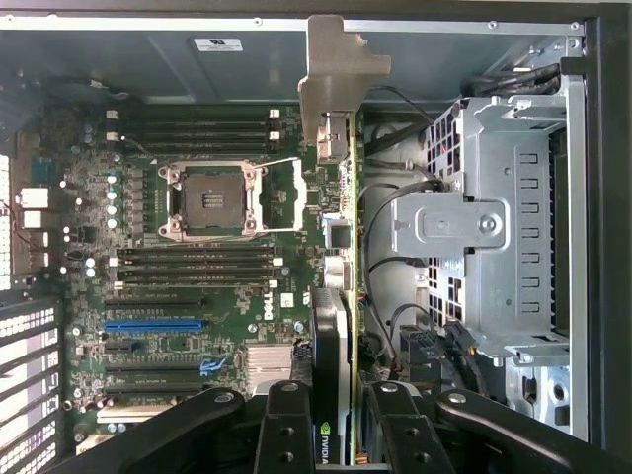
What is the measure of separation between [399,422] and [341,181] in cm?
29.9

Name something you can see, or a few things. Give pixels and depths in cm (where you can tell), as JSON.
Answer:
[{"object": "silver bracket", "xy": [334, 69]}, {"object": "metal drive cage", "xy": [484, 227], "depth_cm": 29.4}, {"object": "motherboard", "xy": [227, 317], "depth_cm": 36.7}, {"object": "gpu", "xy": [332, 336], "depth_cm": 12.6}]

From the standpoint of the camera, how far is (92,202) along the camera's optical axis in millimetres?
364

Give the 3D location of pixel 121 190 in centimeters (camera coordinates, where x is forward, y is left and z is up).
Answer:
(36.3, 18.2, 4.8)

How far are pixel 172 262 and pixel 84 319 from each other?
0.328 ft

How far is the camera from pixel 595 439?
0.755 feet

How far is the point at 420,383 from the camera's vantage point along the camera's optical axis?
0.301 metres

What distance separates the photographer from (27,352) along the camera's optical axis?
317 mm

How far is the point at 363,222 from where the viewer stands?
1.223 ft

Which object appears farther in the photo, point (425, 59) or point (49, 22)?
point (425, 59)

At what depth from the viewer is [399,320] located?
383mm

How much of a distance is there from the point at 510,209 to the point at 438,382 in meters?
0.144

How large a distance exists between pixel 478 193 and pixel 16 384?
39.2cm

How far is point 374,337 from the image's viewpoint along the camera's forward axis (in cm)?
37.8

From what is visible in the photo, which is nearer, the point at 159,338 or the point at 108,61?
the point at 108,61

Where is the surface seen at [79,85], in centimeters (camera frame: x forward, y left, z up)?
(31.6, 19.3, 12.8)

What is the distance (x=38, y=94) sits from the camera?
1.041ft
